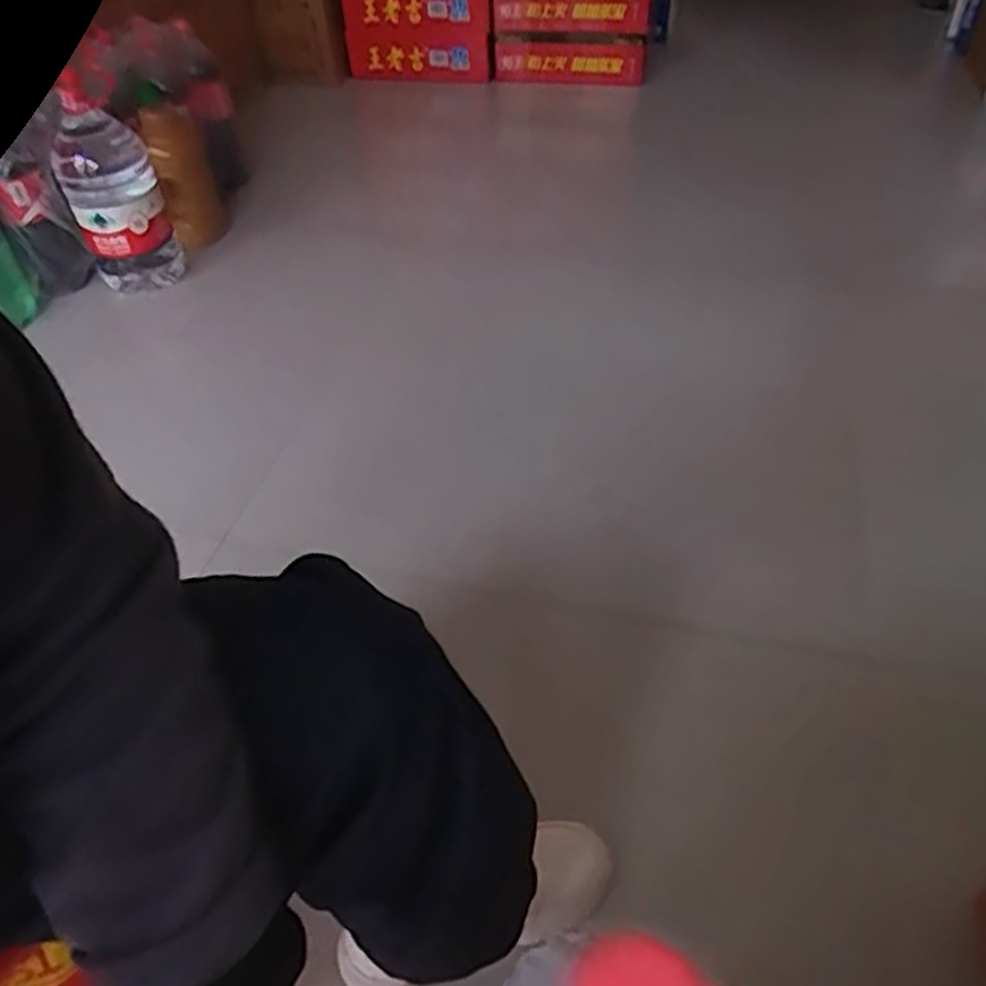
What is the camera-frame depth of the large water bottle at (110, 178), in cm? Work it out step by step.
Opposite edges: (72, 92), (149, 290)
True size across the view ~ 37.7 cm
Apparent size = sqrt((149 - 72)**2 + (290 - 92)**2) = 212 px
Focal length ~ 800 px
Distance = focal length * true size / apparent size = 800 * 37.7 / 212 = 142.3 cm
